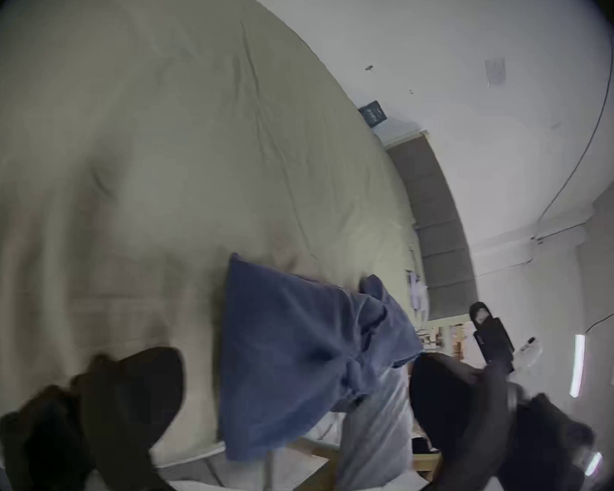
<question>What's the distance from my viewpoint to point 212,272? Answer in cm. A rough figure will do. Number only.</question>
<answer>14</answer>
<question>Find the depth of point 470,151. Answer in cm. A rough figure will do. Number only.</question>
<answer>143</answer>
<question>Need depth of point 232,148 from the camera. Answer in cm. A rough figure will do. Number only.</question>
<answer>19</answer>
<question>Identify whichever of point 210,142 and point 285,151 lies farther from the camera.</question>
<answer>point 285,151</answer>
<question>distance camera point 394,158
Answer in cm. A rough figure will do. Number only.</question>
<answer>126</answer>
<question>Tell me the distance between the camera and point 449,137. Answer in cm. A rough figure will do. Number only.</question>
<answer>132</answer>
<question>How far is point 232,148 to point 449,137? Answer in cm. A rough figure will do. Number only.</question>
<answer>179</answer>
<question>So how far is point 210,142 from point 394,158? Answer in cm. A rough figure will do. Number only.</question>
<answer>136</answer>
